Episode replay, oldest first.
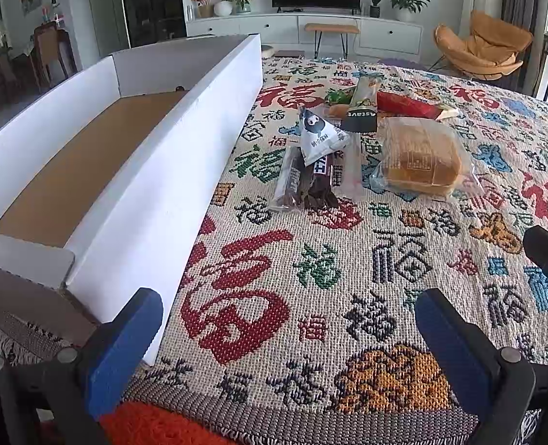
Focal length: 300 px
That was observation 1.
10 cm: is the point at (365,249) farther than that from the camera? yes
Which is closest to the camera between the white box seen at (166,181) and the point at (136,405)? the point at (136,405)
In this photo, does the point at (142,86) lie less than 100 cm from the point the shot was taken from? yes
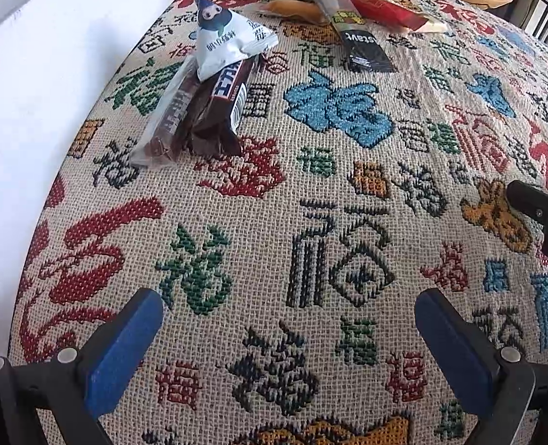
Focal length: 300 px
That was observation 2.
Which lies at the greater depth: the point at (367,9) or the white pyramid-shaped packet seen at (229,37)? the point at (367,9)
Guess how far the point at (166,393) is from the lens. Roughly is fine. around 10 cm
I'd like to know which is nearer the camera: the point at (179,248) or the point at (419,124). the point at (179,248)
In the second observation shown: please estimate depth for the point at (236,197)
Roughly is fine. around 15 cm
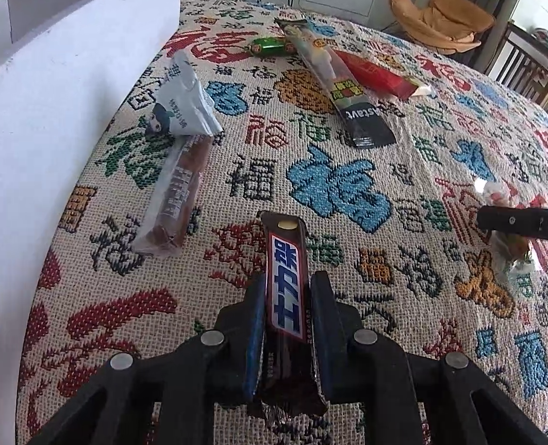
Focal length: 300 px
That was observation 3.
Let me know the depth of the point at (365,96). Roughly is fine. around 25 cm
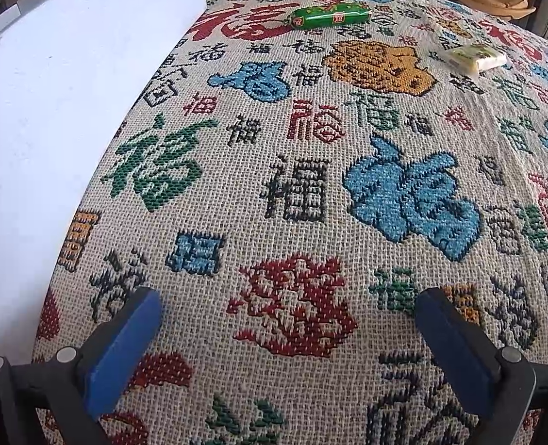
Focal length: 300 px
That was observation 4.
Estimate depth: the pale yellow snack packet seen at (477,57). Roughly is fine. around 19 cm
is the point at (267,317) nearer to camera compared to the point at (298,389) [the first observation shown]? no
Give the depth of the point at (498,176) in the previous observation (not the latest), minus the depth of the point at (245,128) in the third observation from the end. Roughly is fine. 9 cm
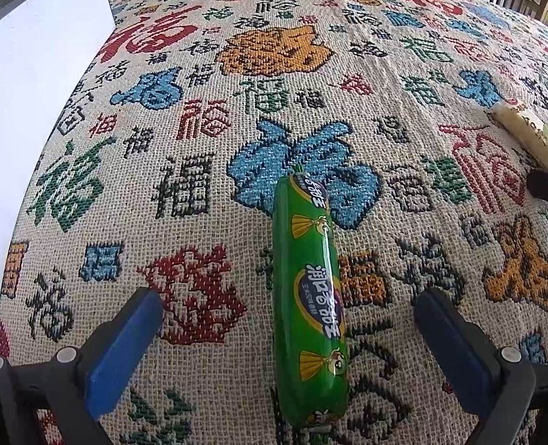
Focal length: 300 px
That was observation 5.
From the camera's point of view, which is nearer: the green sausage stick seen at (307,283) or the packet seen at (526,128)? the green sausage stick
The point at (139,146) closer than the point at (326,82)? yes
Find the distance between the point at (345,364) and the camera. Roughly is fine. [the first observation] around 17 cm
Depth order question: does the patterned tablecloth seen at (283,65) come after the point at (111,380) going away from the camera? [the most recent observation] yes
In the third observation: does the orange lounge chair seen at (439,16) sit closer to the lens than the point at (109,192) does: no
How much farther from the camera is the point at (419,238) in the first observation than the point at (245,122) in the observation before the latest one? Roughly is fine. 7 cm
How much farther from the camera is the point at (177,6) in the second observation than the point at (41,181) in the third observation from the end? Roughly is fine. 14 cm
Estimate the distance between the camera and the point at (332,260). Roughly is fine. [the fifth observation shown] around 10 cm
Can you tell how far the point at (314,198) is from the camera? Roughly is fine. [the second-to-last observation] around 14 cm
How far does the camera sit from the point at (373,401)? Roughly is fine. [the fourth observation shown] around 9 cm
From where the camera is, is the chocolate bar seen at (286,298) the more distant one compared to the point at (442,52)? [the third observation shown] no
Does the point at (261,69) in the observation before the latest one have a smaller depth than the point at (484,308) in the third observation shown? no
